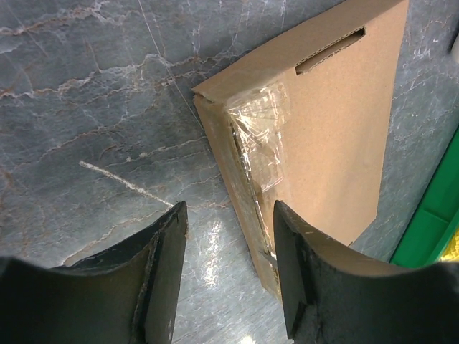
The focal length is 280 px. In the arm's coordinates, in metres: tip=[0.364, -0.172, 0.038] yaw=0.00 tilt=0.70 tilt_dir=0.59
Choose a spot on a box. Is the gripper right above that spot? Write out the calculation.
Box: pixel (294, 116)
Spot straight below the gripper: (201, 185)
Gap right in the image ≈ 0.034 m
Gap up in the image ≈ 0.046 m
Image right, in the arm's axes = (cos(yaw), sin(yaw)) = (cos(0.00), sin(0.00)) = (1.000, 0.000)
Image up, in the arm's axes = (-sin(yaw), cos(yaw)) = (0.000, 1.000)
Move = gap right × image right + gap up × image up = 0.034 × (1.000, 0.000) + 0.046 × (0.000, 1.000) = (0.034, 0.046) m
Goal = tip + move = (0.364, -0.172) + (0.034, 0.046) = (0.398, -0.126) m
Distance to move = √(0.034² + 0.046²) = 0.057 m
Lined up (within 0.02 m)? 0.057 ≥ 0.02, so no
